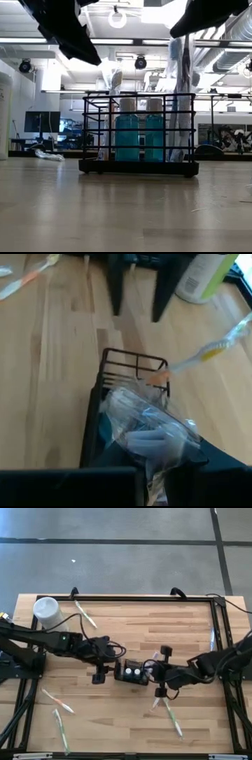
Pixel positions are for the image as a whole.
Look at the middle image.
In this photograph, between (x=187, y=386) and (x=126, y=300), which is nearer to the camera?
(x=187, y=386)

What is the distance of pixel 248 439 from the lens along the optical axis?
13.67 inches

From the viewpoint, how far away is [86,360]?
1.162ft

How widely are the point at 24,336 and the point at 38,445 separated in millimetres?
174

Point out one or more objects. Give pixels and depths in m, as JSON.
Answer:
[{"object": "yellow wrapped toothbrush", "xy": [212, 348], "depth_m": 0.200}]

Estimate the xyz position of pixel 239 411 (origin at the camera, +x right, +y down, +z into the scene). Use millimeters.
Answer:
(193, 53, 374)

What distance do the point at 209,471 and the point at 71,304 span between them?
413 mm

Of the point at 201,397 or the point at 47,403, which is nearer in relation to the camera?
the point at 47,403

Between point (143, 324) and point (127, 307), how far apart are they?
51mm

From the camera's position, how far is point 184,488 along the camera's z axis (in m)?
0.063

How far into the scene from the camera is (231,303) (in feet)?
1.835

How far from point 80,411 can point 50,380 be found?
2.45 inches

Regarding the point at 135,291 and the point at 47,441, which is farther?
the point at 135,291

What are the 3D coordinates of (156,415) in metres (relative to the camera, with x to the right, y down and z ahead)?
(0.013, 0.015, 0.098)

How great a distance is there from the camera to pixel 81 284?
451 millimetres

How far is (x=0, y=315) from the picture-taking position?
361 millimetres

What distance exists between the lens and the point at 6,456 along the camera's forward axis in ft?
0.840

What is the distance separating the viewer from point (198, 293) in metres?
0.493
